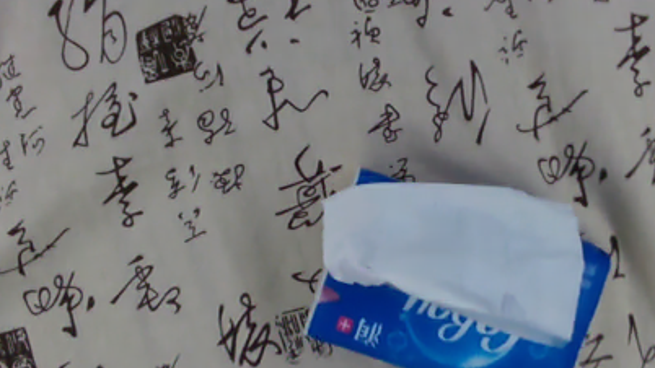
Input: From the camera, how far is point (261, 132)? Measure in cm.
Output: 41.1
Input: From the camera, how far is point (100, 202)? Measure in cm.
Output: 41.6
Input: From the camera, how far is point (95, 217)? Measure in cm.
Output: 41.8
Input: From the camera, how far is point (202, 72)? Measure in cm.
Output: 40.6
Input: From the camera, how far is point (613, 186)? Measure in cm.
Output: 39.8
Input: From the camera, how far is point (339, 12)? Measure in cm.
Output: 40.2
